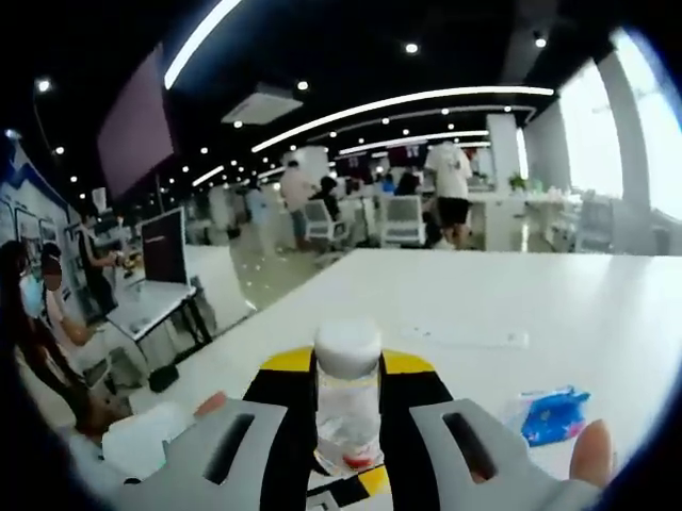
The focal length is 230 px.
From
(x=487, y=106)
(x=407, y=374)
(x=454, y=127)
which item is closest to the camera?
(x=407, y=374)

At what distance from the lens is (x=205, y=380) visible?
1.243 feet

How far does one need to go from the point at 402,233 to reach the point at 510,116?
4.552 meters

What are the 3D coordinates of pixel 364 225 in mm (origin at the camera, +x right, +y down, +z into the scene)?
(322, -438, 3780)

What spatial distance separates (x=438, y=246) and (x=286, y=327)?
7.426 ft

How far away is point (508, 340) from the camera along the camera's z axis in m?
0.366

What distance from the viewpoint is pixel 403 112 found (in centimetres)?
420.2

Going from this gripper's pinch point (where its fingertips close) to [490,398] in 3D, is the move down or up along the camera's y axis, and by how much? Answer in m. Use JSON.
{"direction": "down", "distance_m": 0.188}

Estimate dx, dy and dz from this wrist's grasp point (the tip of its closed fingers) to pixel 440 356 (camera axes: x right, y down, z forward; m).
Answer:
(0.179, 0.156, 0.264)

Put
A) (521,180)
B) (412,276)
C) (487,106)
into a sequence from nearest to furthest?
(412,276)
(521,180)
(487,106)

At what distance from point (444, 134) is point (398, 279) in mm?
5128

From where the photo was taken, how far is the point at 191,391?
340 millimetres

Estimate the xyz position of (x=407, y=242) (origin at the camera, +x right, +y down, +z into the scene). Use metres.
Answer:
(0.681, -0.099, 2.433)

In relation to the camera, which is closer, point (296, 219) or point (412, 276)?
point (412, 276)

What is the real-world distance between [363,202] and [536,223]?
9.842 ft

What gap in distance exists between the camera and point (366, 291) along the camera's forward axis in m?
0.728

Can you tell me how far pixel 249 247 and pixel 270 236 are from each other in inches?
34.55

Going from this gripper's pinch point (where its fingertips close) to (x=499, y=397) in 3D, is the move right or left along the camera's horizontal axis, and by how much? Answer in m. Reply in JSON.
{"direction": "right", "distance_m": 0.243}

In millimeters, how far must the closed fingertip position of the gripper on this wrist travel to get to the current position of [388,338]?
394

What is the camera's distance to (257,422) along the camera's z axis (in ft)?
0.152

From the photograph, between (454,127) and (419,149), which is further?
(454,127)

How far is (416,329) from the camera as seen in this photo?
49.2 centimetres

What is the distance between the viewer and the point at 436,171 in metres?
2.354

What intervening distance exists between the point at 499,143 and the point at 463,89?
208.6cm

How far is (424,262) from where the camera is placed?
34.66 inches

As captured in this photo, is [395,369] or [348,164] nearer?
[395,369]

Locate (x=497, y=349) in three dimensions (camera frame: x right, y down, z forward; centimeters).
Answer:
(31.1, 20.3, 35.6)
